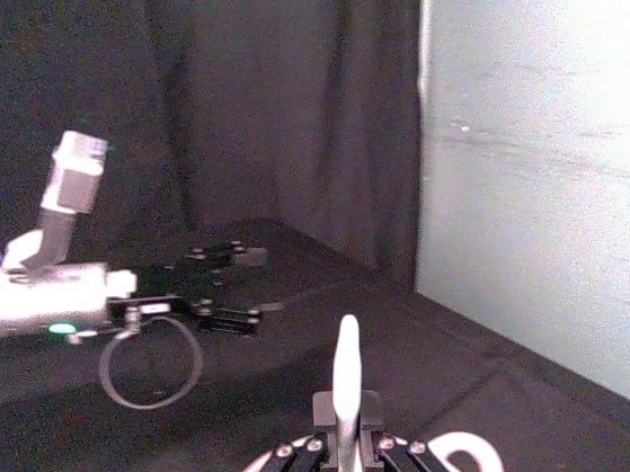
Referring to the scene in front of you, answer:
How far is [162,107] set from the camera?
0.766m

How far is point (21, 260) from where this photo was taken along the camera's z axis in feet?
1.100

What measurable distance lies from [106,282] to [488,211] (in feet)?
2.284

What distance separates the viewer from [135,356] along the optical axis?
0.506m

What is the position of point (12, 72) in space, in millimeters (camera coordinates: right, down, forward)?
(-448, -243, 654)

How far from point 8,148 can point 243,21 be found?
17.21 inches

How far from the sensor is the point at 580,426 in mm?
388

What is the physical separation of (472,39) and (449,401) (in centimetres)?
64.5

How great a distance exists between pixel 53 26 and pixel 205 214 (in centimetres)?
39.6

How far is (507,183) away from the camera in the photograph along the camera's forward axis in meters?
0.800

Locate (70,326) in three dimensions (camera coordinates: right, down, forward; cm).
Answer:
(-20.8, 7.7, 37.4)

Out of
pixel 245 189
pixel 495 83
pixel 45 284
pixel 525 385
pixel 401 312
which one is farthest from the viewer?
pixel 245 189

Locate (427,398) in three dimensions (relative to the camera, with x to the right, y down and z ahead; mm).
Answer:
(110, 158, 430)

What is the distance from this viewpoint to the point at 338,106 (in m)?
0.889

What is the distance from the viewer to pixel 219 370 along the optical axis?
482 millimetres

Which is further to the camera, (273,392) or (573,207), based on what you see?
(573,207)

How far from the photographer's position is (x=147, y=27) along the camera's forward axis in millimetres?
711

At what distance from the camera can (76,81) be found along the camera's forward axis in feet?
2.275

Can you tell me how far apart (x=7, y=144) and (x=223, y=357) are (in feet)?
1.645

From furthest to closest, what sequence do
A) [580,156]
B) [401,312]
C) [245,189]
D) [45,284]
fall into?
1. [245,189]
2. [580,156]
3. [401,312]
4. [45,284]

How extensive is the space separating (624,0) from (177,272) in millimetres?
674

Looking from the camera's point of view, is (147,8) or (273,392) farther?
(147,8)

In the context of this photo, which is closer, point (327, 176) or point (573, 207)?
point (573, 207)
